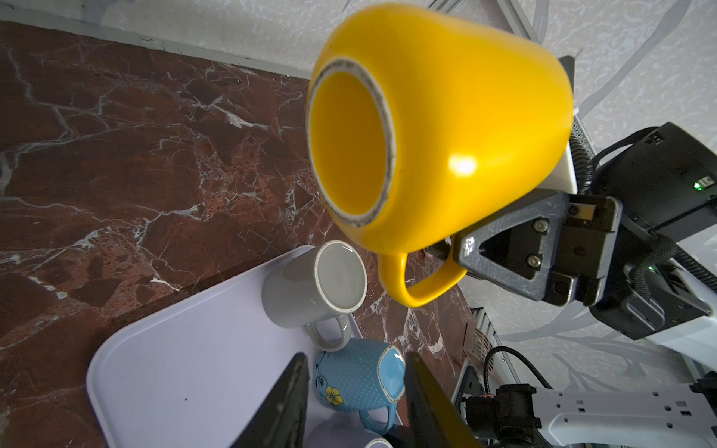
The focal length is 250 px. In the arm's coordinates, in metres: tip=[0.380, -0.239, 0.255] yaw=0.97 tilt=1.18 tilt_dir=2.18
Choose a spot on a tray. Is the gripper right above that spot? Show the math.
Tray: at (182, 375)
Going straight down, the gripper lands at: (191, 388)
Error right in the image ≈ -0.011 m
Error up in the image ≈ 0.009 m
Image right, in the arm's axes = (cos(yaw), sin(yaw)) = (cos(0.97), sin(0.97)) = (0.565, 0.825)
Image up, in the arm's axes = (-sin(yaw), cos(yaw)) = (-0.825, 0.565)
Move = error right × image right + error up × image up = -0.011 × (0.565, 0.825) + 0.009 × (-0.825, 0.565) = (-0.014, -0.004) m
Goal = tip + move = (0.380, -0.239) + (-0.014, -0.004) = (0.366, -0.243) m
Length of the move = √((-0.014)² + (-0.004)²) = 0.015 m
Lined up (within 0.02 m)? 0.015 < 0.02, so yes
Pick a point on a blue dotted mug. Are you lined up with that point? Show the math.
Blue dotted mug: at (357, 374)
Going straight down, the gripper lands at: (191, 388)
Error right in the image ≈ 0.149 m
Error up in the image ≈ 0.014 m
Image right, in the arm's axes = (cos(yaw), sin(yaw)) = (cos(0.97), sin(0.97)) = (0.565, 0.825)
Image up, in the arm's axes = (-sin(yaw), cos(yaw)) = (-0.825, 0.565)
Move = error right × image right + error up × image up = 0.149 × (0.565, 0.825) + 0.014 × (-0.825, 0.565) = (0.073, 0.131) m
Goal = tip + move = (0.380, -0.239) + (0.073, 0.131) = (0.453, -0.108) m
Length of the move = √(0.073² + 0.131²) = 0.150 m
Lined up (within 0.02 m)? 0.150 ≥ 0.02, so no
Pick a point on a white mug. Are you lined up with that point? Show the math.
White mug: at (312, 290)
Going straight down, the gripper lands at: (191, 388)
Error right in the image ≈ 0.059 m
Error up in the image ≈ 0.077 m
Image right, in the arm's axes = (cos(yaw), sin(yaw)) = (cos(0.97), sin(0.97)) = (0.565, 0.825)
Image up, in the arm's axes = (-sin(yaw), cos(yaw)) = (-0.825, 0.565)
Move = error right × image right + error up × image up = 0.059 × (0.565, 0.825) + 0.077 × (-0.825, 0.565) = (-0.030, 0.092) m
Goal = tip + move = (0.380, -0.239) + (-0.030, 0.092) = (0.350, -0.147) m
Length of the move = √((-0.030)² + 0.092²) = 0.097 m
Lined up (within 0.02 m)? 0.097 ≥ 0.02, so no
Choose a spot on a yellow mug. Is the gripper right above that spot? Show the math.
Yellow mug: at (439, 103)
Going straight down, the gripper lands at: (191, 388)
Error right in the image ≈ -0.031 m, after correcting for the viewing angle (in raw pixels, the point is right of the landing spot)
Error up in the image ≈ 0.049 m
Image right, in the arm's axes = (cos(yaw), sin(yaw)) = (cos(0.97), sin(0.97)) = (0.565, 0.825)
Image up, in the arm's axes = (-sin(yaw), cos(yaw)) = (-0.825, 0.565)
Move = error right × image right + error up × image up = -0.031 × (0.565, 0.825) + 0.049 × (-0.825, 0.565) = (-0.058, 0.002) m
Goal = tip + move = (0.380, -0.239) + (-0.058, 0.002) = (0.322, -0.237) m
Length of the move = √((-0.058)² + 0.002²) = 0.058 m
Lined up (within 0.02 m)? 0.058 ≥ 0.02, so no
